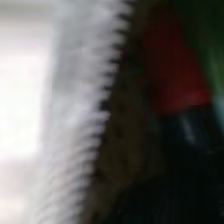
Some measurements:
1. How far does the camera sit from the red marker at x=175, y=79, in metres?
0.101 m.
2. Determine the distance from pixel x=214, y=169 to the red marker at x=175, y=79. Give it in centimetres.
2.7 cm.
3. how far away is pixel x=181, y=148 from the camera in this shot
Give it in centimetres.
10.1 cm.
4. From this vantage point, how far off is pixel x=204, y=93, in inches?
4.0 in.
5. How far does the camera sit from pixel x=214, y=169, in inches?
3.9 in.
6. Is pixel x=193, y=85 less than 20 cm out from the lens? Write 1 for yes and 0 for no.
1
